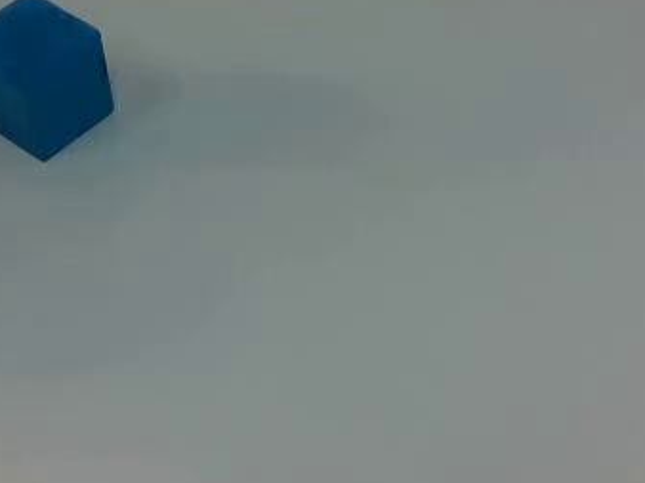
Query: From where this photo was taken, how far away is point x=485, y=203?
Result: 53.7 centimeters
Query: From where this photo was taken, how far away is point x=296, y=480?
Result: 43.9 centimeters
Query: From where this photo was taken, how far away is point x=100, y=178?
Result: 54.7 centimeters
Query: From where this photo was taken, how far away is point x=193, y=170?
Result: 55.1 centimeters
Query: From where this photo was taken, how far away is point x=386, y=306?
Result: 49.7 centimeters
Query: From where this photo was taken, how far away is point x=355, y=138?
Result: 56.7 centimeters
